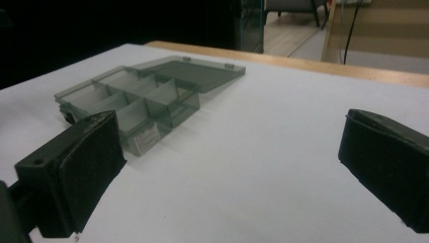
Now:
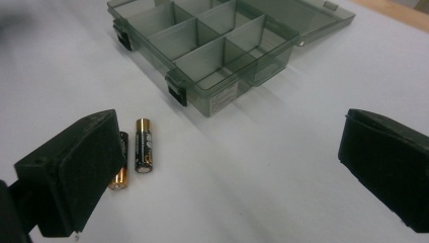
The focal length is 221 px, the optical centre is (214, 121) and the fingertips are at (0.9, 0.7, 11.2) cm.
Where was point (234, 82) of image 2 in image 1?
[152, 124]
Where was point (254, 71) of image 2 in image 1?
[168, 115]
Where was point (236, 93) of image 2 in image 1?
[158, 134]
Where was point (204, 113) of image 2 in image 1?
[135, 154]
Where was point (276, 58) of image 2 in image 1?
[184, 103]
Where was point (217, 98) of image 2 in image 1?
[140, 138]
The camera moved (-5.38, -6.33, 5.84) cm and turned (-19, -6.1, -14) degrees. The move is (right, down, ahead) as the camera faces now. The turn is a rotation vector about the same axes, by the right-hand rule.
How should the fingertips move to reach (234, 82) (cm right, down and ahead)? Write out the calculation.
Same point in image 1: (152, 124)
Lens distortion: small
Corrected for the turn = (152, 124) rotated by (19, 6.1, 14) degrees = (184, 37)
Parallax in x = 184 - 234 = -50 px
Pixels from centre = 184 - 214 = -30 px
Depth = (focal length * move right - pixels from centre * move ahead) / parallax = (221 * (-5.38) - (-30) * 5.84) / (-50) = (-1188.98 - (-175.2)) / (-50) = -1013.78 / (-50) = 20.3 cm
Right of the camera = (x - centre x) * depth / focal length = (234 - 214) * 20.3 / 221 = 1.8 cm
Down from the camera = (y - centre y) * depth / focal length = (82 - 121) * 20.3 / 221 = -3.6 cm
Offset = (right, down, depth) - fingertips = (1.8, -3.6, 20.3) - (0.9, 0.7, 11.2) = (0.9, -4.3, 9.1) cm
Between the fingers? no
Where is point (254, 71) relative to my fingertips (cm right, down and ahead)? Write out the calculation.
Same point in image 1: (168, 115)
Lens distortion: small
Corrected for the turn = (168, 115) rotated by (19, 6.1, 14) degrees = (202, 30)
Parallax in x = 202 - 254 = -52 px
Pixels from centre = 202 - 214 = -12 px
Depth = (focal length * move right - pixels from centre * move ahead) / parallax = (221 * (-5.38) - (-12) * 5.84) / (-52) = (-1188.98 - (-70.08)) / (-52) = -1118.9 / (-52) = 21.5 cm
Right of the camera = (x - centre x) * depth / focal length = (254 - 214) * 21.5 / 221 = 3.9 cm
Down from the camera = (y - centre y) * depth / focal length = (71 - 121) * 21.5 / 221 = -4.9 cm
Offset = (right, down, depth) - fingertips = (3.9, -4.9, 21.5) - (0.9, 0.7, 11.2) = (3.0, -5.6, 10.3) cm
Between the fingers? no
